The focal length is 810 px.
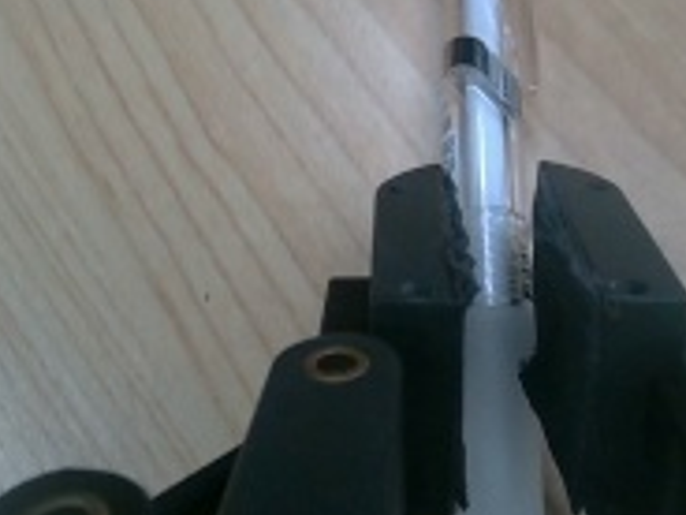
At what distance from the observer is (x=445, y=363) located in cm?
7.5

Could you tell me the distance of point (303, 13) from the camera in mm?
141

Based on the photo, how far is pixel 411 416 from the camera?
0.251 feet

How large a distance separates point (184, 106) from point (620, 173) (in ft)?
0.238

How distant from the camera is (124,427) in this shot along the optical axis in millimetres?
121

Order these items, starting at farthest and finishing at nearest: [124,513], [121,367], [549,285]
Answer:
[121,367]
[549,285]
[124,513]

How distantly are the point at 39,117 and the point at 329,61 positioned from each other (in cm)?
5.0

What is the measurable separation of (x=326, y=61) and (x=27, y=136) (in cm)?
5.2

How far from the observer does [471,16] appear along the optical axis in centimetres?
10.4

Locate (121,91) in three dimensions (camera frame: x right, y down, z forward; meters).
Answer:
(-0.038, -0.029, 0.141)

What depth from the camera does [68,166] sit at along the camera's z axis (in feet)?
0.451

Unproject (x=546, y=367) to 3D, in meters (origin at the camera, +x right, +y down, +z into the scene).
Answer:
(0.021, 0.011, 0.084)

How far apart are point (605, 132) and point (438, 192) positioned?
0.048 m

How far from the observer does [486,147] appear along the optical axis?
92 mm

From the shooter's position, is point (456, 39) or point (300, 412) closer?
point (300, 412)

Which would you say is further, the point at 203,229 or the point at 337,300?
the point at 203,229

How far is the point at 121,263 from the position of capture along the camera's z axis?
0.130 m
